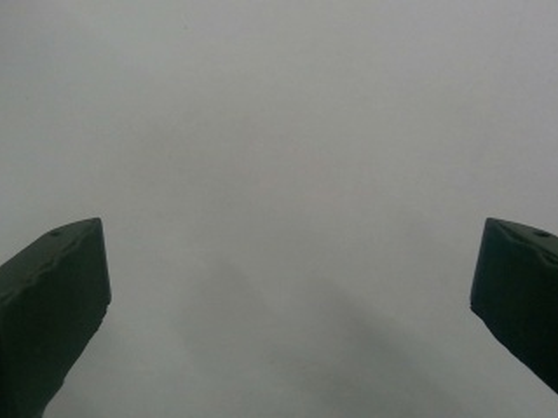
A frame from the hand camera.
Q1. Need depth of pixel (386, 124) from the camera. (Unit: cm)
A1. About 17.2 centimetres

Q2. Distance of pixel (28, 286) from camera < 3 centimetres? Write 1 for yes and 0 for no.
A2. 0

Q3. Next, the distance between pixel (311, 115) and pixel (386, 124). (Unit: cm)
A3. About 3.4 centimetres

